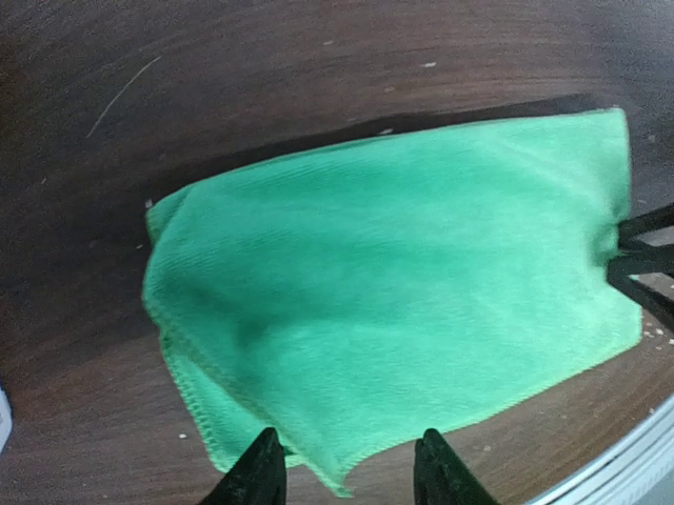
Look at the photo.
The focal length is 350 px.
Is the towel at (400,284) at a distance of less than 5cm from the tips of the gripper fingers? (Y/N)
N
